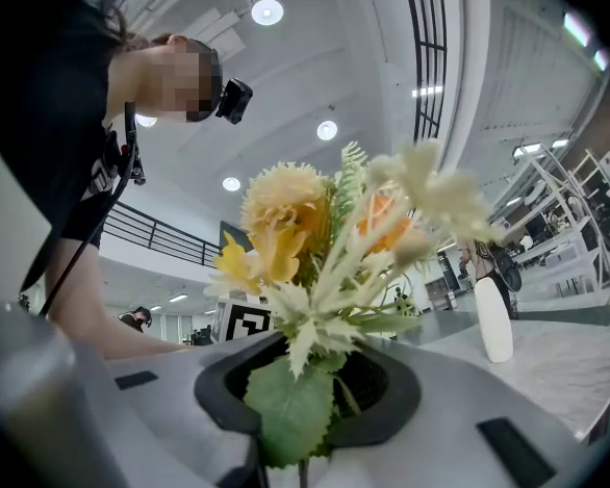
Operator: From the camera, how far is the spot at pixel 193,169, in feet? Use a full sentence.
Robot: The picture puts the spot at pixel 193,169 at a depth of 13.2ft.
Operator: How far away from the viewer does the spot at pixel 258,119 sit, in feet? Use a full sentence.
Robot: From where the picture was taken, the spot at pixel 258,119 is about 11.4ft away.
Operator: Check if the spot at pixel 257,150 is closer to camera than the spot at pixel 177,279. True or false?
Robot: False
